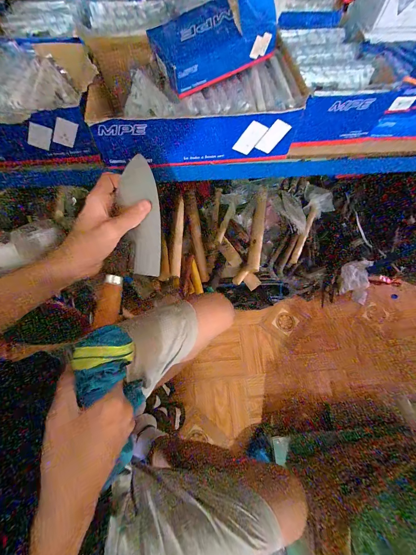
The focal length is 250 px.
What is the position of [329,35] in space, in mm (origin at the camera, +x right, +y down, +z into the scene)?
(201, -401, 408)

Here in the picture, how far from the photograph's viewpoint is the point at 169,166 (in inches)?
15.39

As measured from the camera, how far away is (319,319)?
1063mm

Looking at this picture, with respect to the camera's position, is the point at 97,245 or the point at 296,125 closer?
the point at 97,245

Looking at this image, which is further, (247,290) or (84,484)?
(247,290)

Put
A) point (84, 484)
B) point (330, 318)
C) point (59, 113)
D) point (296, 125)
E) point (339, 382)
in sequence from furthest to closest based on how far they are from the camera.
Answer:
point (330, 318) → point (339, 382) → point (296, 125) → point (59, 113) → point (84, 484)

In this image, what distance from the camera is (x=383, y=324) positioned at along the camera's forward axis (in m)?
1.085

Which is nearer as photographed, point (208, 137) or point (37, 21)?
point (208, 137)

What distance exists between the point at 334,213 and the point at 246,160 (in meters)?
0.663

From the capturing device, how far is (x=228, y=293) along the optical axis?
0.956 meters

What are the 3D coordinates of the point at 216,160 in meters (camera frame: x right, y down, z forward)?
(0.014, -0.186, 0.390)

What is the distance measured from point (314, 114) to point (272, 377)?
91.8 cm

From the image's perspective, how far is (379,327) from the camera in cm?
108.5

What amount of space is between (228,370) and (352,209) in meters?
0.772

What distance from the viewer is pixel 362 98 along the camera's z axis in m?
0.352

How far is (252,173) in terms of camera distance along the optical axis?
41.5 centimetres

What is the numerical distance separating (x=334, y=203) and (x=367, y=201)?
0.384ft

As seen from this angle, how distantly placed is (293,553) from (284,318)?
689 millimetres

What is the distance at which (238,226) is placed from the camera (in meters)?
0.912

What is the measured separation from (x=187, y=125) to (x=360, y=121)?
0.279 m

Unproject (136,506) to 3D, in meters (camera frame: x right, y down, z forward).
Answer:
(-0.113, 0.359, 0.386)

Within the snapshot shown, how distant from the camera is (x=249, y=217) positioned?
3.093 ft

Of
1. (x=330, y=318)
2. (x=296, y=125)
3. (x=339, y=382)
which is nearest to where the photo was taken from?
(x=296, y=125)
